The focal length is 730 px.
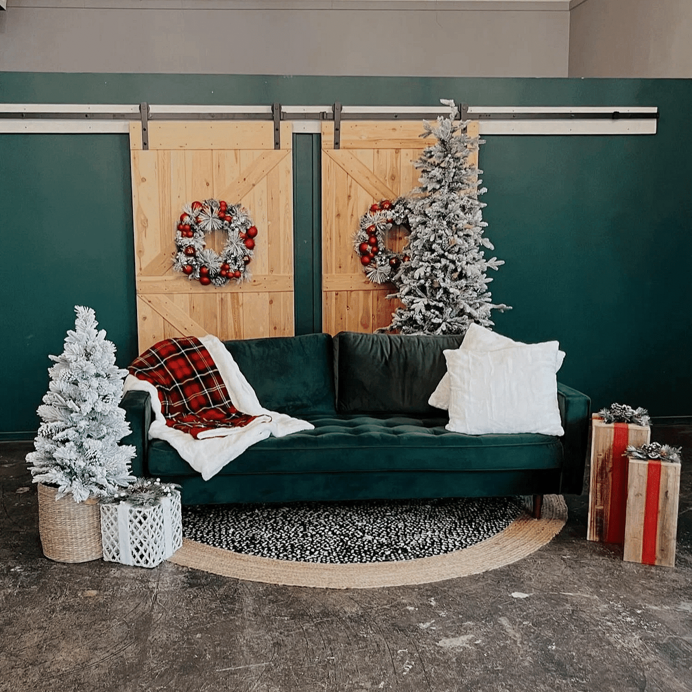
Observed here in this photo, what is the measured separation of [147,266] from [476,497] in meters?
2.68

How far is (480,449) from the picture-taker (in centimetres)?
351

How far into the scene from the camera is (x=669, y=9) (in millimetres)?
5414

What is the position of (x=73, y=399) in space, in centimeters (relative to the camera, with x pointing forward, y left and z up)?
(315, 118, -23)

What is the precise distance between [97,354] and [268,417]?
37.1 inches

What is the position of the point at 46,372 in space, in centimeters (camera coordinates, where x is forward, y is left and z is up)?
(507, 209, -19)

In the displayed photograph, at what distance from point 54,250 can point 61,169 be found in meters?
0.55

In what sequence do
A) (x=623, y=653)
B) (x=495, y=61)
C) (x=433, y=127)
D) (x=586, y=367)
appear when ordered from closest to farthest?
(x=623, y=653) → (x=433, y=127) → (x=586, y=367) → (x=495, y=61)

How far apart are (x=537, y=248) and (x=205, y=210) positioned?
7.79ft

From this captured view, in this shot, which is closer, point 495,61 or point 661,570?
point 661,570

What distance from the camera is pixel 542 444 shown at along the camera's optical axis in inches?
138

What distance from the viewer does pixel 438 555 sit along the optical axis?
10.6 ft

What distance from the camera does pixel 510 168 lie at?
17.0 ft

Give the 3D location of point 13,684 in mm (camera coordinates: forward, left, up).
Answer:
(2266, 1037, -1055)

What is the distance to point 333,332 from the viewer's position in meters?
5.22

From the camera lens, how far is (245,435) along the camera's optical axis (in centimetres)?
343

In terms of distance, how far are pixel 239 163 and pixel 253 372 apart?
1607mm

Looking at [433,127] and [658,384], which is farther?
[658,384]

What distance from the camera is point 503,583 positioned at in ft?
9.68

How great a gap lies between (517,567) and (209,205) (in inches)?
121

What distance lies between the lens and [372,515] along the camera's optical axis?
370cm

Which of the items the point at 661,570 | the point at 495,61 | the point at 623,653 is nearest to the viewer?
the point at 623,653
